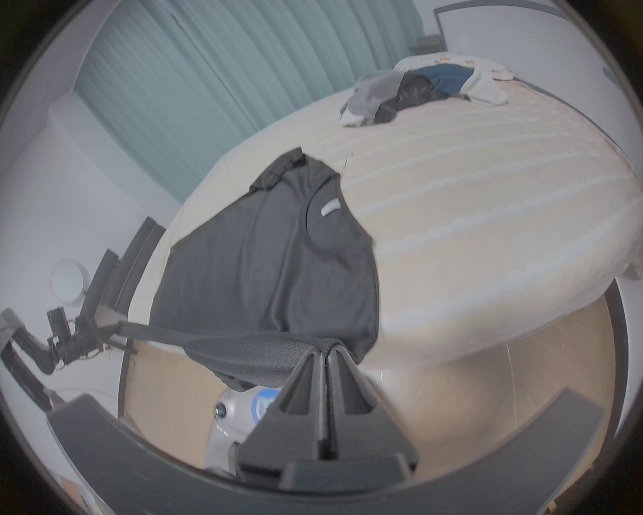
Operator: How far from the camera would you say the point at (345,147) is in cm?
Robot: 36.1 centimetres
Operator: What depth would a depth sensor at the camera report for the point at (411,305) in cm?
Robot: 15.1 centimetres
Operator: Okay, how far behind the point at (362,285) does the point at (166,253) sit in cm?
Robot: 39.2 centimetres
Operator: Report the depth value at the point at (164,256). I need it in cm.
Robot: 56.2 centimetres
